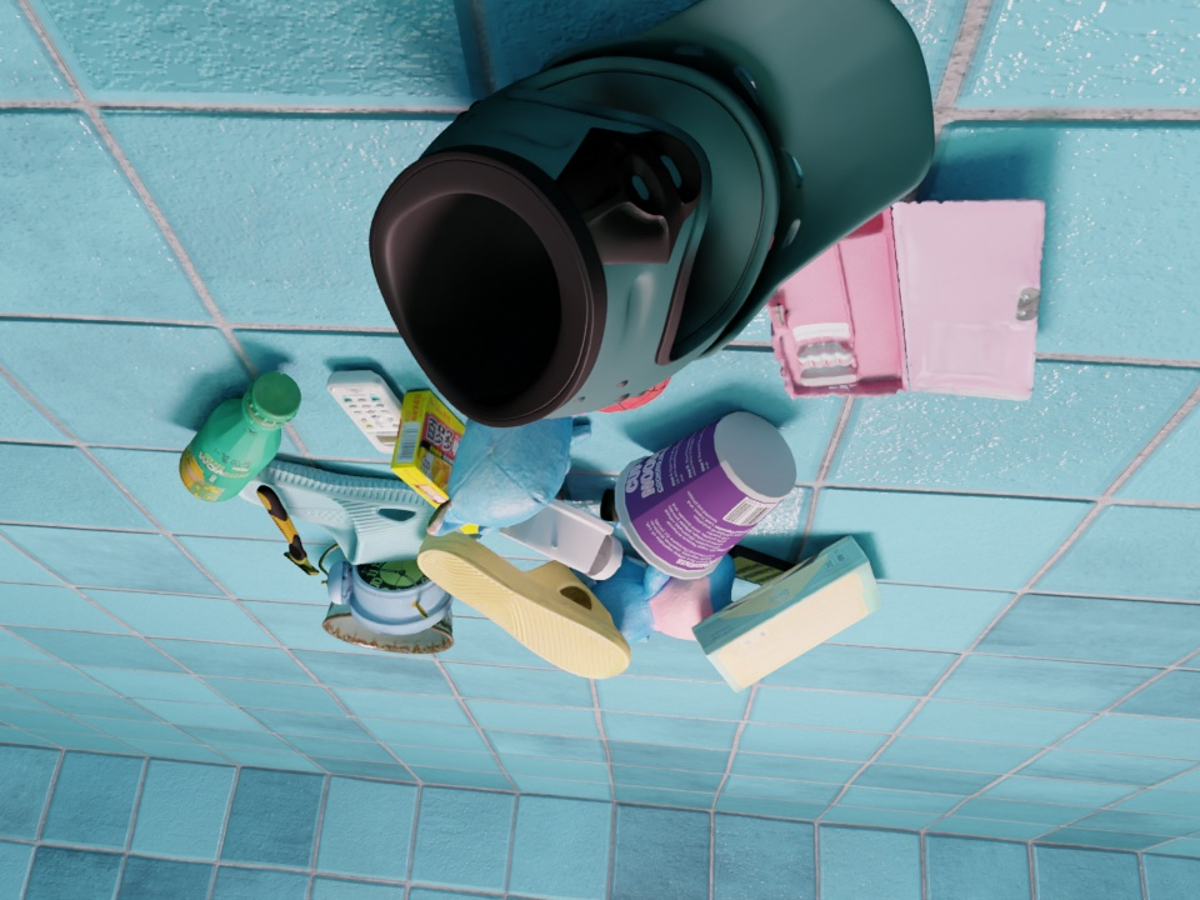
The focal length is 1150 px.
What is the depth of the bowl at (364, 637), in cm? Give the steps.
Edges: (322, 627), (452, 631)
True size ≈ 15.8 cm
Apparent size = sqrt((452 - 322)^2 + (631 - 627)^2) = 130 px
Depth = focal length * true size / apparent size = 1150 * 15.8 / 130 = 139.8 cm
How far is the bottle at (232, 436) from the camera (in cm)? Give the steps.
Edges: (293, 379), (190, 493)
True size ≈ 13.8 cm
Apparent size = sqrt((293 - 190)^2 + (493 - 379)^2) = 154 px
Depth = focal length * true size / apparent size = 1150 * 13.8 / 154 = 103.1 cm
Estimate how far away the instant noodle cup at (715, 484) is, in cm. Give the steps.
Edges: (638, 554), (770, 422)
True size ≈ 16.1 cm
Apparent size = sqrt((770 - 638)^2 + (554 - 422)^2) = 187 px
Depth = focal length * true size / apparent size = 1150 * 16.1 / 187 = 99.0 cm
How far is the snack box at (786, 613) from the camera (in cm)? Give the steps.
Edges: (710, 662), (871, 566)
True size ≈ 20.2 cm
Apparent size = sqrt((871 - 710)^2 + (662 - 566)^2) = 187 px
Depth = focal length * true size / apparent size = 1150 * 20.2 / 187 = 124.2 cm
